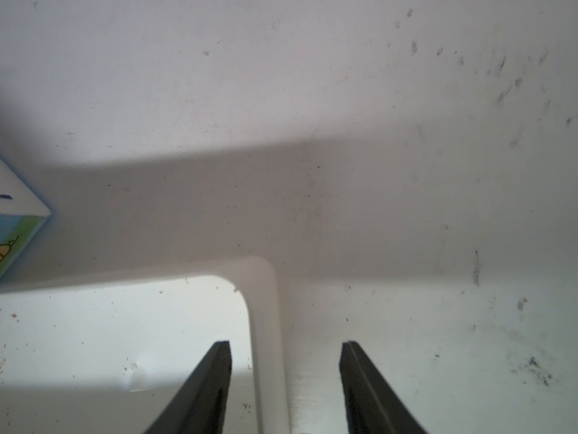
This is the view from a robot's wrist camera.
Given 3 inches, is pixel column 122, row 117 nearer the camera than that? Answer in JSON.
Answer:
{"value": false}
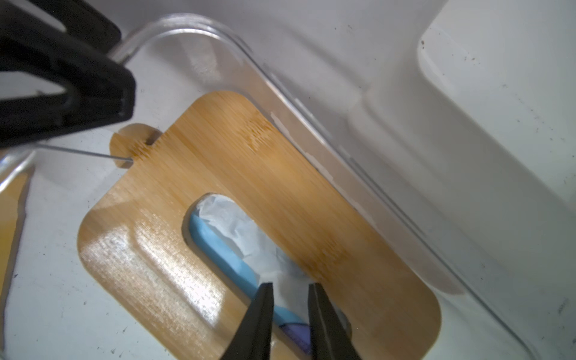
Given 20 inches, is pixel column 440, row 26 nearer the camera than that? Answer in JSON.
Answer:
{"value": true}
